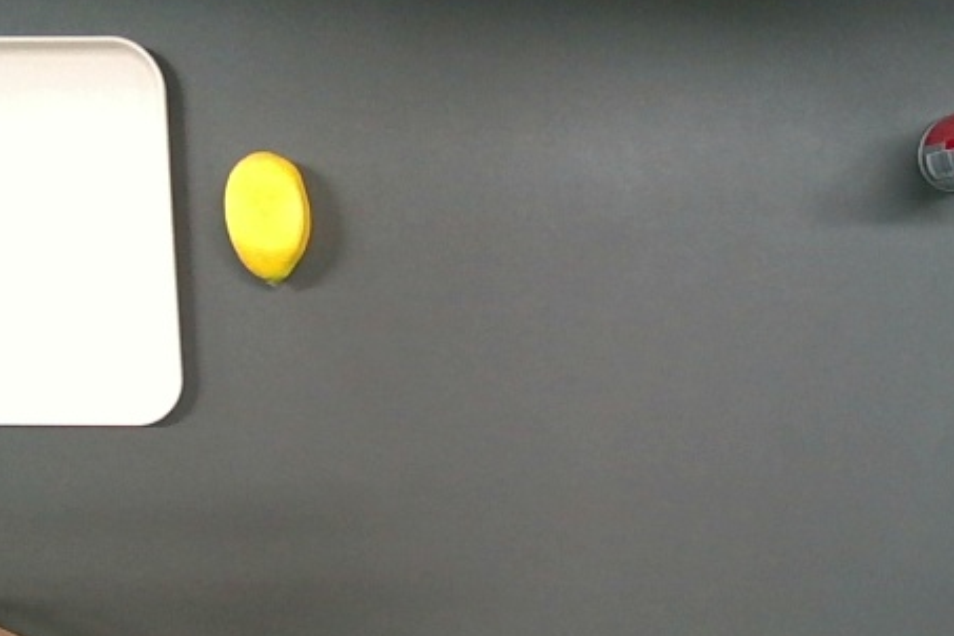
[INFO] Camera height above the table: 59.6 centimeters.
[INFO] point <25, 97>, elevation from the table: 0.0 centimeters.
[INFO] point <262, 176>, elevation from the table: 3.7 centimeters.
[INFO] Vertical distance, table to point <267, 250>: 3.9 centimeters.
